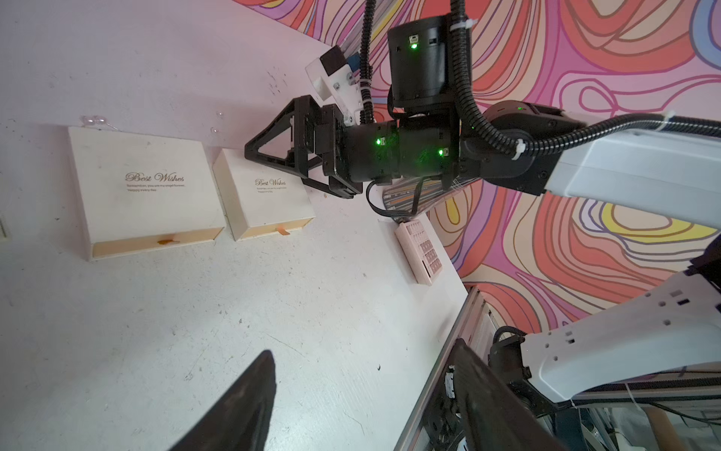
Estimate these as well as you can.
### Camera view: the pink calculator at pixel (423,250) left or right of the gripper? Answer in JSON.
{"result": "right"}

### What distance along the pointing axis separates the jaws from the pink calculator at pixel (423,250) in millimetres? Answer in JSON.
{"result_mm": 362}

